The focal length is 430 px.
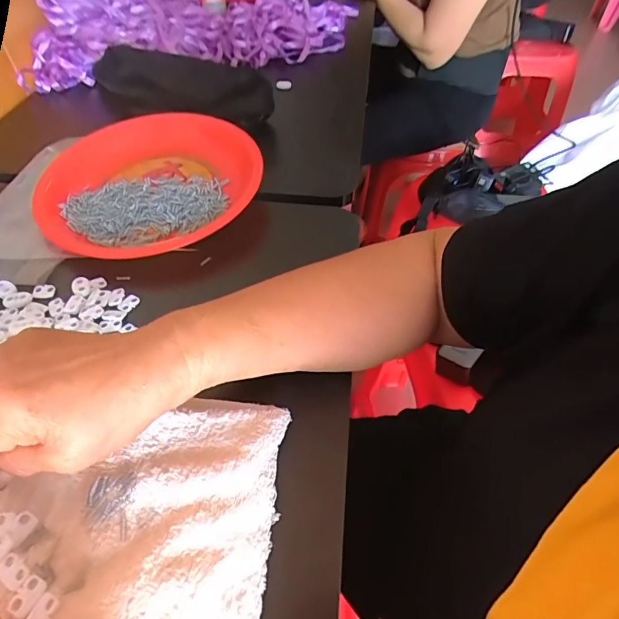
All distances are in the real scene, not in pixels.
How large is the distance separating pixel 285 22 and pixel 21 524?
0.759m

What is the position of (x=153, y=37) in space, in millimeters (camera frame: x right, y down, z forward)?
(-218, -380, 607)

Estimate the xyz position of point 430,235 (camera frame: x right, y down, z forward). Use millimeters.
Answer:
(98, -60, 352)

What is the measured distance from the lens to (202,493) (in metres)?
0.252

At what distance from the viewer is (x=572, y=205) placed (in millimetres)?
259

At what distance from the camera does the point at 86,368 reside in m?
0.219

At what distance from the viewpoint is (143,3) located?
64.7 cm

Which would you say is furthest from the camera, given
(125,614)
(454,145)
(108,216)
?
(454,145)

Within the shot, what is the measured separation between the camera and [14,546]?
0.783 feet

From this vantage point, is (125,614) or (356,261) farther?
(356,261)

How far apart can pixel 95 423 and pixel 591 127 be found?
4.898 ft

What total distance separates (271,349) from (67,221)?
29.2 centimetres

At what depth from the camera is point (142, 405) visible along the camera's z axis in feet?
0.746

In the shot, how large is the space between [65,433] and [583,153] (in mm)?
1481

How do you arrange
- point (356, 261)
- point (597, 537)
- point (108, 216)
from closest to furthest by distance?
point (597, 537) < point (356, 261) < point (108, 216)

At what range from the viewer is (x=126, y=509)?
0.253 meters

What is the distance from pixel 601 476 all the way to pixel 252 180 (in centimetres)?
37.8

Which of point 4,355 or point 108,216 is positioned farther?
point 108,216

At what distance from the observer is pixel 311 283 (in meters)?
0.305

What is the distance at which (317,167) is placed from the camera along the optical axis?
0.657m

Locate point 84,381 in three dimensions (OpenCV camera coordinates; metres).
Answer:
(-0.111, 0.035, 0.214)

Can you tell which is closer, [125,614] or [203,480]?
[125,614]

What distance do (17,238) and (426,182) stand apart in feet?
2.490
